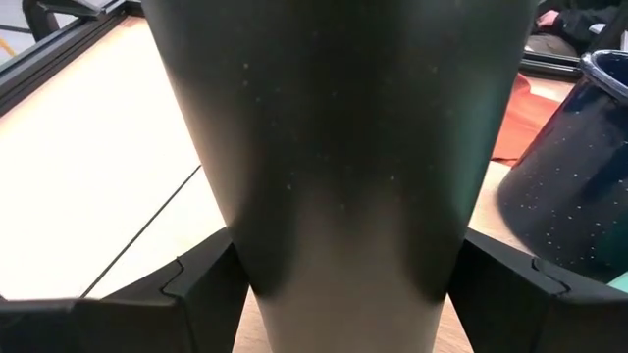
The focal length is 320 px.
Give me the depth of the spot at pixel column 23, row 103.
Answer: 25.8 centimeters
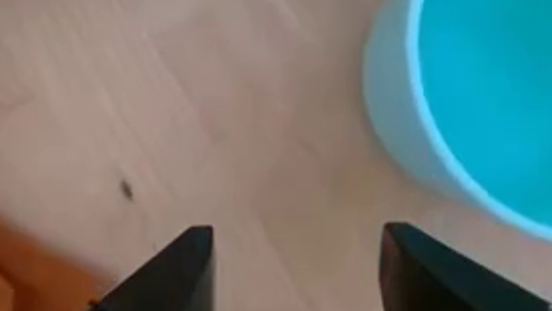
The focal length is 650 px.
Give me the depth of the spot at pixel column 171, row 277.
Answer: 8.2 centimeters
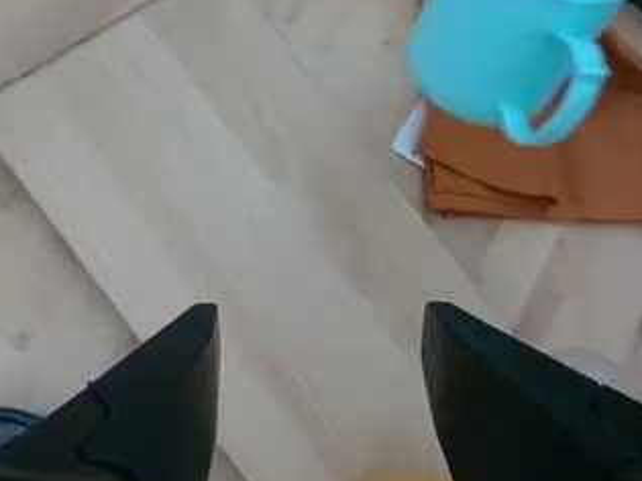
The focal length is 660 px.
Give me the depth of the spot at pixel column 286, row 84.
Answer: 44.2 centimeters
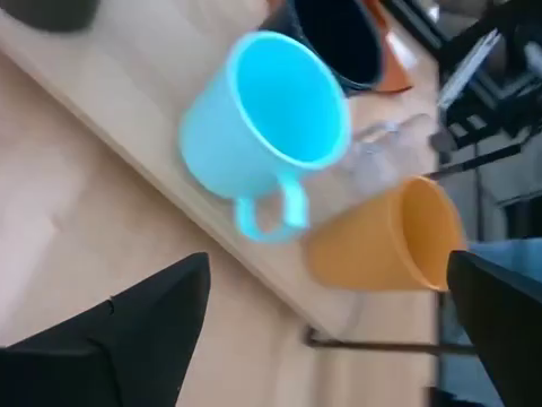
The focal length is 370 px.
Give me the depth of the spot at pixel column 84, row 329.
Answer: 6.5 centimeters
